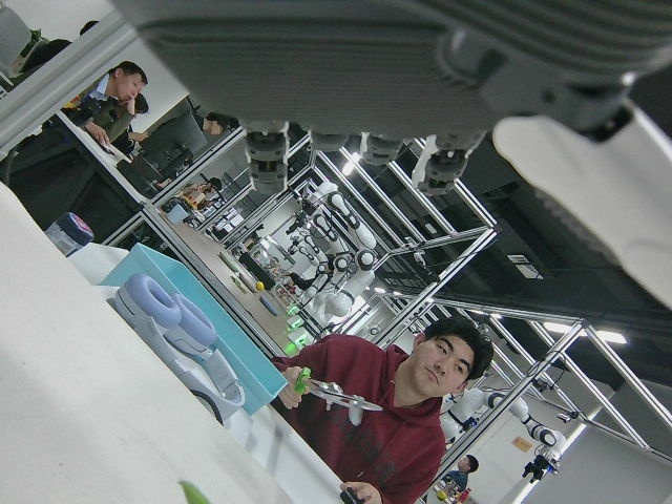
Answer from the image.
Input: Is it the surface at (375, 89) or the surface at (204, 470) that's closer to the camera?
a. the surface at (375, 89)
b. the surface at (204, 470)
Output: a
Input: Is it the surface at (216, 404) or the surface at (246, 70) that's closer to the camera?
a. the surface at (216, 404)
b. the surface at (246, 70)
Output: b
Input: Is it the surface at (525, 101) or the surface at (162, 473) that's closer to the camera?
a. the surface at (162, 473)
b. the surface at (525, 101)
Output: b
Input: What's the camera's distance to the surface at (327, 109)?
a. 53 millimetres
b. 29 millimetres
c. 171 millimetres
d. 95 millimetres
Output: d
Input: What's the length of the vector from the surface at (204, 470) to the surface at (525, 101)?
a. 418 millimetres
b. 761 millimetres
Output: a
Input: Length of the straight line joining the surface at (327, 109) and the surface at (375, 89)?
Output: 12 millimetres
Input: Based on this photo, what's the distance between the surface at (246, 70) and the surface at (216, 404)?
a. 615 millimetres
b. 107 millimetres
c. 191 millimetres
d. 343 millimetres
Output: a
